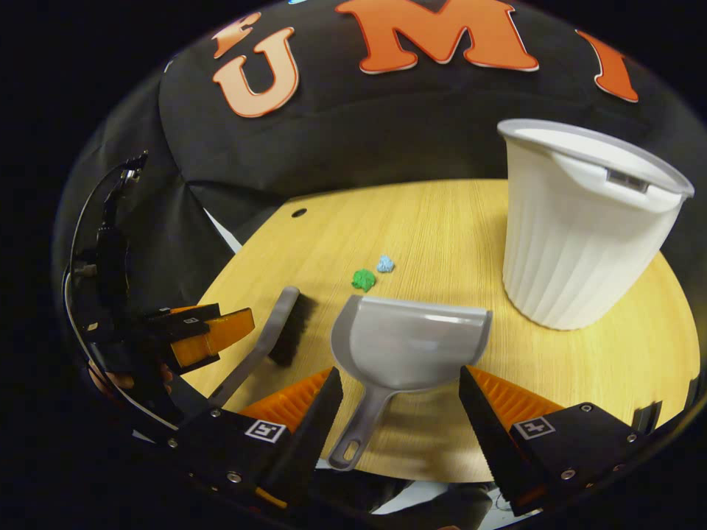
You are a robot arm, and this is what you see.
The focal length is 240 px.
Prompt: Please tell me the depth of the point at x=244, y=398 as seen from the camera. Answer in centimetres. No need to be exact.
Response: 28

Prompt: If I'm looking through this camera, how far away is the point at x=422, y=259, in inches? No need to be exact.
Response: 16

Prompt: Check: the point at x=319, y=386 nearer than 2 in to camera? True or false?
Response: false

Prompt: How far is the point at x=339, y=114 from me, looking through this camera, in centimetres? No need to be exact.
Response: 48

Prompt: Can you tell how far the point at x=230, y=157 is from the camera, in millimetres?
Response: 656

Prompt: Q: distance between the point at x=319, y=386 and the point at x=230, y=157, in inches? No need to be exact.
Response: 32

